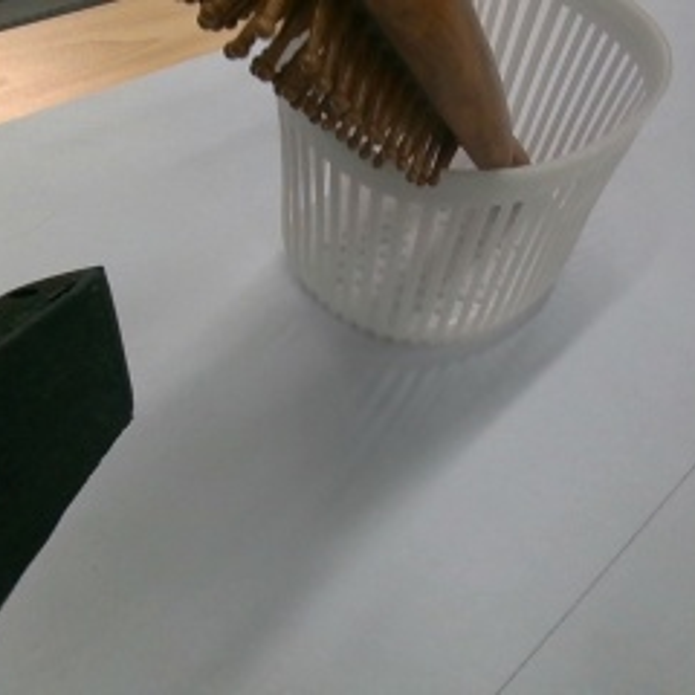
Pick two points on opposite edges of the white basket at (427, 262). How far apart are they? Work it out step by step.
Real size: about 14.6 cm
Edge pixels: (290, 267), (670, 68)
Apparent size = sqrt((670 - 290)^2 + (267 - 68)^2) = 429 px
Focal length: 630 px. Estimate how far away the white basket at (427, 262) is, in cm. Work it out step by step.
Depth = focal length * real size / apparent size = 630 * 14.6 / 429 = 21.4 cm
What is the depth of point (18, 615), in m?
0.174
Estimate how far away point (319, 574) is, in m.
0.192
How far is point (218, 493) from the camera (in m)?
0.201
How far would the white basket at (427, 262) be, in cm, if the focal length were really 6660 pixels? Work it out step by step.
Depth = focal length * real size / apparent size = 6660 * 14.6 / 429 = 226.7 cm
